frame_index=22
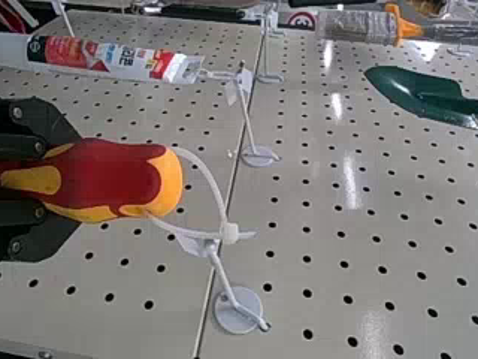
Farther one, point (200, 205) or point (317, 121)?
point (317, 121)
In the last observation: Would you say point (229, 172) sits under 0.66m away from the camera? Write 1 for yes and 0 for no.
1
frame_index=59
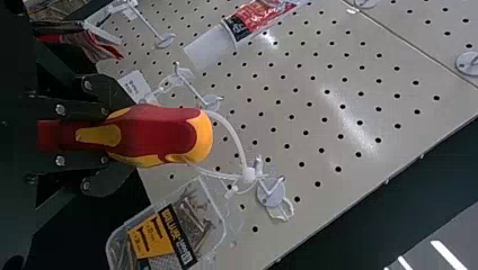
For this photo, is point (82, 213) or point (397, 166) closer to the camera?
point (397, 166)
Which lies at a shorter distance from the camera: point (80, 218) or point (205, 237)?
point (205, 237)
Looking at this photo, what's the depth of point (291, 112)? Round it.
0.32m
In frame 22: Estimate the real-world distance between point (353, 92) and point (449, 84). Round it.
0.17m
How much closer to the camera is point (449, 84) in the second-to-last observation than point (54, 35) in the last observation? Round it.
0.05m
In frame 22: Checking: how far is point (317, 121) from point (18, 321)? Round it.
0.34m
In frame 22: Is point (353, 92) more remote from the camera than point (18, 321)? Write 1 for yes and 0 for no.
1
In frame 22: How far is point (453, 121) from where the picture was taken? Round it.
0.25m
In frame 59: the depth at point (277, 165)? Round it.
0.30m
